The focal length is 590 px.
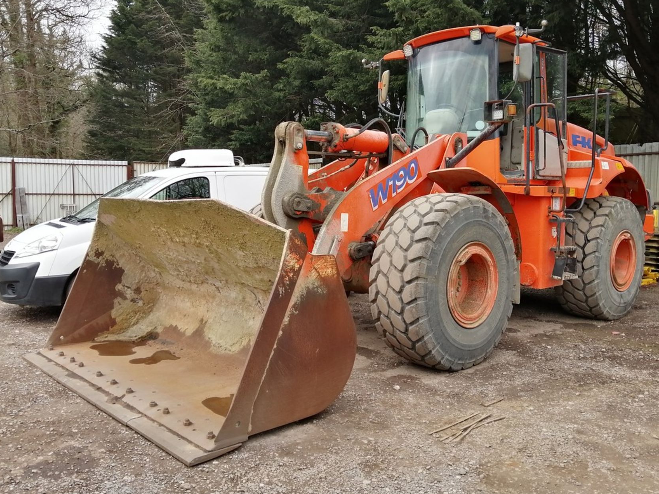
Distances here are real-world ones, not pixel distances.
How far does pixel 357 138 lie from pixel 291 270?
2161mm

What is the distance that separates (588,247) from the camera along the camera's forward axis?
5.83 meters

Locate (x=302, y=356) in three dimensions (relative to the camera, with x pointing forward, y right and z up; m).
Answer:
(3.26, -0.15, -0.60)

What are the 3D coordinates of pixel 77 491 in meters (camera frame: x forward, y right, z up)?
(2.77, -1.15, -1.12)

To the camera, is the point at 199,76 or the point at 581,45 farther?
the point at 199,76

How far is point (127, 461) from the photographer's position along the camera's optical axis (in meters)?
3.06

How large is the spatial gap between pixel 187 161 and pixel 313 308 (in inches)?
218

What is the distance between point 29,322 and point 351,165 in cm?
373

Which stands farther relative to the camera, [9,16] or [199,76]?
[9,16]

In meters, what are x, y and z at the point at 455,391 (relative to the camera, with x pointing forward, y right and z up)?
(4.04, 0.86, -0.98)

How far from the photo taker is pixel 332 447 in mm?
3178

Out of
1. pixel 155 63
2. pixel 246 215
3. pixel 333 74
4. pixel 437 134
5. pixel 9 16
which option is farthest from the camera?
pixel 155 63

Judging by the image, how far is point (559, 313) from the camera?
6581mm

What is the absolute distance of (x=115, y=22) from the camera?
2930 centimetres

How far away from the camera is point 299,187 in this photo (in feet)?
15.3

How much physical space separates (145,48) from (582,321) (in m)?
26.5

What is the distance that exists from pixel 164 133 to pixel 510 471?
86.8ft

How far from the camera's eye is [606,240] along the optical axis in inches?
230

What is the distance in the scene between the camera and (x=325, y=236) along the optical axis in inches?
172

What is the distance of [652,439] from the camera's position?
130 inches

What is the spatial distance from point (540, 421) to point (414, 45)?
3742 mm

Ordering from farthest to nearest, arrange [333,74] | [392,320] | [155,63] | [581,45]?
[155,63] > [333,74] > [581,45] > [392,320]

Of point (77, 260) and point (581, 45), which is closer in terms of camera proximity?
point (77, 260)
